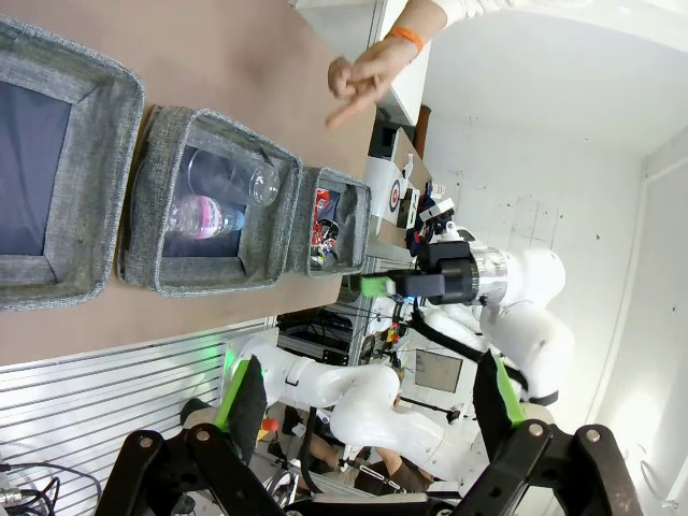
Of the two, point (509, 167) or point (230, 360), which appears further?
point (509, 167)

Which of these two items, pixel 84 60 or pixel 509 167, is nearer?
pixel 84 60

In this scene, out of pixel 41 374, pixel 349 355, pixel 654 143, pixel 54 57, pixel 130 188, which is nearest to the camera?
pixel 54 57

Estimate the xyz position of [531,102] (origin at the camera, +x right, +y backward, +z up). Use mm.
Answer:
(1435, -2635, 1264)

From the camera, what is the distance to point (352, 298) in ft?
7.02

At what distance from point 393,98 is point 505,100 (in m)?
1.94

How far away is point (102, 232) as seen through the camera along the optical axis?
0.33 meters

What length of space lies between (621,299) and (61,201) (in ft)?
12.11

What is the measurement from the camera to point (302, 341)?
216.7cm

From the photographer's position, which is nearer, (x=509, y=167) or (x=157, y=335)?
(x=157, y=335)

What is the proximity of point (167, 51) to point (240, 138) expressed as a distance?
0.16 m

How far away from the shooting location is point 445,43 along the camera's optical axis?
217.4 centimetres

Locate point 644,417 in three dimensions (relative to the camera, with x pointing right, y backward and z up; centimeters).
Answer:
(204.7, -198.1, -105.7)

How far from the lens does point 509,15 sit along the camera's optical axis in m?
1.67

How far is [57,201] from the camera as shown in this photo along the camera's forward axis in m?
0.32

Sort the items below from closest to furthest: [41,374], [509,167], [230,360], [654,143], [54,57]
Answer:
1. [54,57]
2. [41,374]
3. [230,360]
4. [654,143]
5. [509,167]

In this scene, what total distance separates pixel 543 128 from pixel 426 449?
3.21m

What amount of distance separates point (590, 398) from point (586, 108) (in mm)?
2452

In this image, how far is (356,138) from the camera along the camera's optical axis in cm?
101.8

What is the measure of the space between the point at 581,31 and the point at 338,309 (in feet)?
6.72

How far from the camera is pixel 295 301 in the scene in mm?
886

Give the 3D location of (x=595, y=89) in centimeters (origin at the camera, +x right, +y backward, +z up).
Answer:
(166.5, -206.8, 117.7)

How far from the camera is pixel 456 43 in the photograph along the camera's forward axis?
7.011 ft
